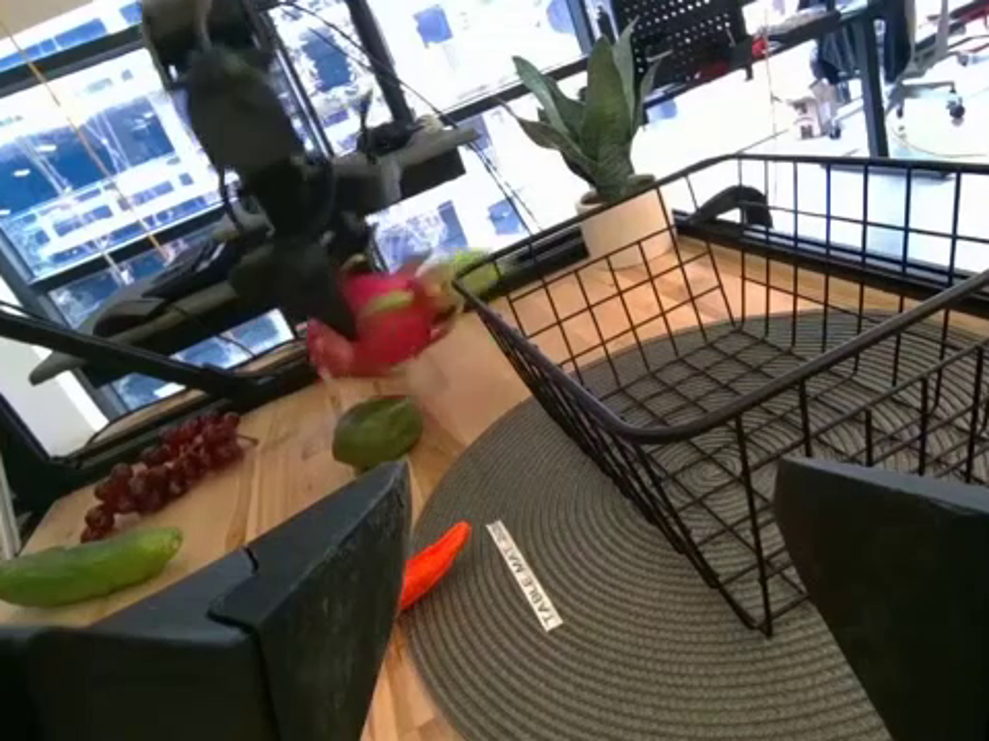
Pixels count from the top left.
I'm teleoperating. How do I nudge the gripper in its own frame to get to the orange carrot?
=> 6.7 centimeters left, 17.1 centimeters down, 20.9 centimeters forward
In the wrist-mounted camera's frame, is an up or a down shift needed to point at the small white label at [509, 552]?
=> Down
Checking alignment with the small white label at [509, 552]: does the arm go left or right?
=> Left
